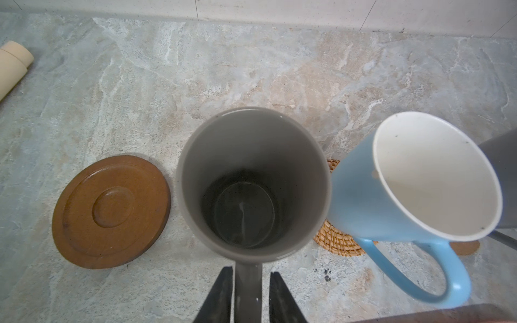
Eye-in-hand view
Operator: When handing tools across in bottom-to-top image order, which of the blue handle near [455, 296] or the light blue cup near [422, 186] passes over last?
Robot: The light blue cup
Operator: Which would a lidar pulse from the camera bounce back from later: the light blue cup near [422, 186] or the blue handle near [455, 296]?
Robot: The light blue cup
